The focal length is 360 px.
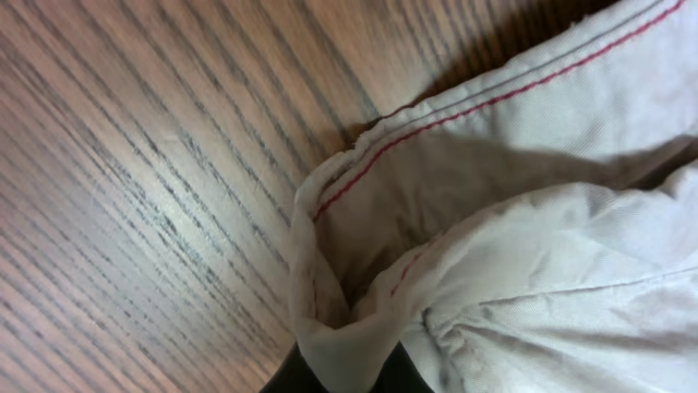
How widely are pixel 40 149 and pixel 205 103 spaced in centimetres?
4.6

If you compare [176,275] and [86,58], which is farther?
[176,275]

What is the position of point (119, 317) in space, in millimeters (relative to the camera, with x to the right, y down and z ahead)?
(-74, 38, 112)

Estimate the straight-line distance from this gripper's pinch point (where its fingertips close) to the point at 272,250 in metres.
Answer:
0.031

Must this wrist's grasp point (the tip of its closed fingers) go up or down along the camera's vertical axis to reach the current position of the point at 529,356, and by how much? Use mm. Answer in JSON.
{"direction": "down", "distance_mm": 19}

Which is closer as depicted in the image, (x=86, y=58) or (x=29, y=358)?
(x=86, y=58)

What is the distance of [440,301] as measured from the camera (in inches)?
4.19

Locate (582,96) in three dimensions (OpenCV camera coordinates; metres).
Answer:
(0.060, -0.026, 0.091)

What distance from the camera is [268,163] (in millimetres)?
97

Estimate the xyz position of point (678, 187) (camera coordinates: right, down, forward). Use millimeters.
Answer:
(90, -3, 96)

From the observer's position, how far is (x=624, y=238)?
0.329 ft

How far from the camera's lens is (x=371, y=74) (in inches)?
3.58

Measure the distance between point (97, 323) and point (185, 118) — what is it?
0.074 meters

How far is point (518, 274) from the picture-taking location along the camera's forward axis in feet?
0.342

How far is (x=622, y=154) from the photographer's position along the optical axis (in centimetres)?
9.6

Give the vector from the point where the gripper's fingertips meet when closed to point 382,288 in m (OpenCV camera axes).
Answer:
(0.010, -0.008, 0.005)

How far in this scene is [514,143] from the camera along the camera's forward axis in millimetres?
95

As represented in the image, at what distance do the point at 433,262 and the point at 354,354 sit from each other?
39 mm

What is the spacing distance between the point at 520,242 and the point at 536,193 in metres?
0.015

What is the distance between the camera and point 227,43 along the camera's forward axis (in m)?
0.087

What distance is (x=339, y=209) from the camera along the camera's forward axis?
3.91 inches

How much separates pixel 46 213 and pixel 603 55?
154mm

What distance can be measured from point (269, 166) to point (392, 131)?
35 mm

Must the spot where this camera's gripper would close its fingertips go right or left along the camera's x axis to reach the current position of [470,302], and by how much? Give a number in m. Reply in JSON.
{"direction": "right", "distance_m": 0.038}
